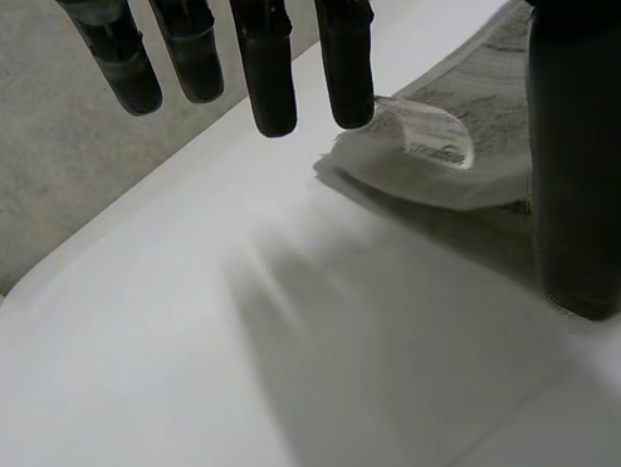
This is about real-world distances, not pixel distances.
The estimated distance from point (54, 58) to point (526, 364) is 0.563m.
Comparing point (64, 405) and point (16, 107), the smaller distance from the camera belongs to point (64, 405).
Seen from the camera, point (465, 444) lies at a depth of 0.122m.
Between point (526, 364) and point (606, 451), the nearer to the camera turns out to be point (606, 451).
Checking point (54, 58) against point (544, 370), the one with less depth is point (544, 370).
